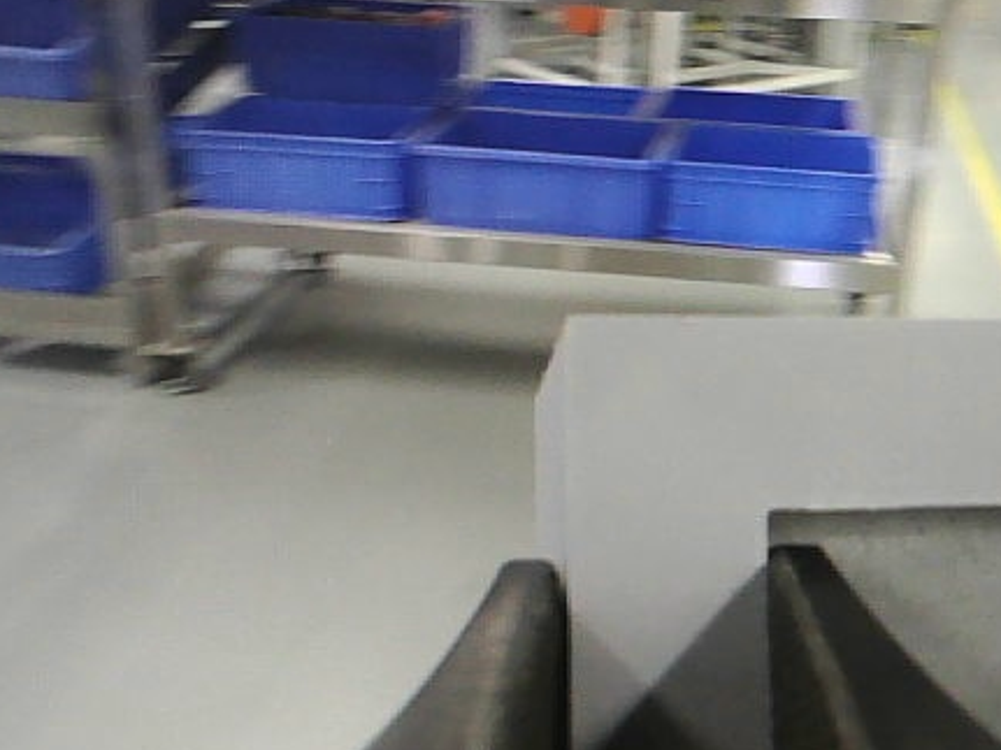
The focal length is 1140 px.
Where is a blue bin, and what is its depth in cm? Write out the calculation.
Pixel: (751, 189)
Edges: (670, 182), (874, 195)
Apparent size = √((874 - 670)² + (195 - 182)²) = 204 px
Physical size ≈ 38.1 cm
Depth = focal length · physical size / apparent size = 1140 · 38.1 / 204 = 212.9 cm
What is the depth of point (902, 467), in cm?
12.5
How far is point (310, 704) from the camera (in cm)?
154.4
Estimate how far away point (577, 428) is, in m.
0.12
